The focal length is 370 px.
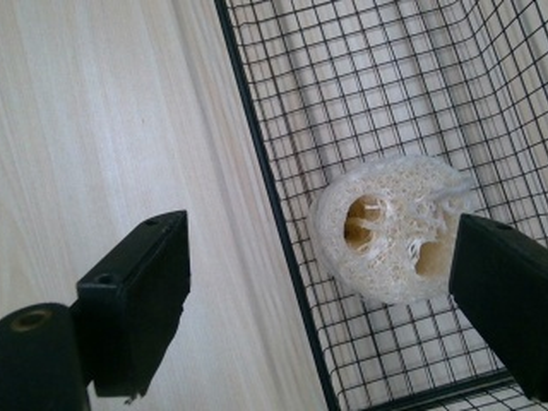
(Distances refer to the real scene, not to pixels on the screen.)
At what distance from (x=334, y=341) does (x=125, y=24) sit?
0.24 meters

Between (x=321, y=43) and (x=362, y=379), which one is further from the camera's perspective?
(x=321, y=43)

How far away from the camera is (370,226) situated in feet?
0.49

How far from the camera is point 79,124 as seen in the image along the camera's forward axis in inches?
9.53

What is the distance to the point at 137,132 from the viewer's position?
24.0 centimetres

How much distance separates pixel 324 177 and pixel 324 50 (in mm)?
83

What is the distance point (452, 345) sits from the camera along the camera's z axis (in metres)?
0.22

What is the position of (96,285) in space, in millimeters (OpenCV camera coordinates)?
(-30, 14, 64)

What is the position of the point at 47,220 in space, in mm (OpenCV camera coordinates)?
(-143, 9, 237)

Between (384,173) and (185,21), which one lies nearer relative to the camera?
(384,173)

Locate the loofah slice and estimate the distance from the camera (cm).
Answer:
[391,230], 14.7 cm

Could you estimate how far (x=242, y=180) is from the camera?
0.764ft

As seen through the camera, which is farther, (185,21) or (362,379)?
(185,21)

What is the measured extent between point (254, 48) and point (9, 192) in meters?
0.18

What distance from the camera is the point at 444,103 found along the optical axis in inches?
9.10

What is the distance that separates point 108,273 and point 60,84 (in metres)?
0.23

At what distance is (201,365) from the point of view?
0.22m

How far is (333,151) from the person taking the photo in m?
0.23
